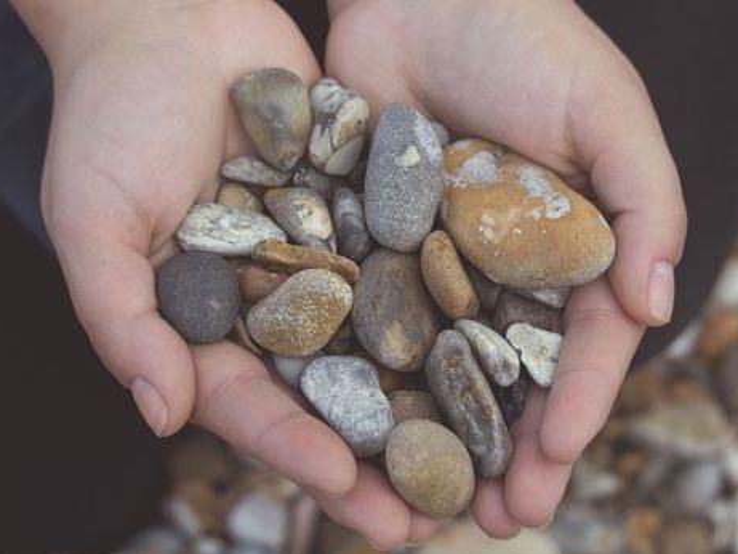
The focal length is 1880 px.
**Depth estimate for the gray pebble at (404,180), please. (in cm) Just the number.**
56.6

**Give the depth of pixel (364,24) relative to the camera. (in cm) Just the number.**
62.2

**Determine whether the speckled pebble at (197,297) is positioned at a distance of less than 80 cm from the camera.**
yes

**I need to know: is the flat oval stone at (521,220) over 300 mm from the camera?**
yes

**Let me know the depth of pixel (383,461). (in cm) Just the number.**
54.3

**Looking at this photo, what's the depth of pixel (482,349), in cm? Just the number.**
54.8

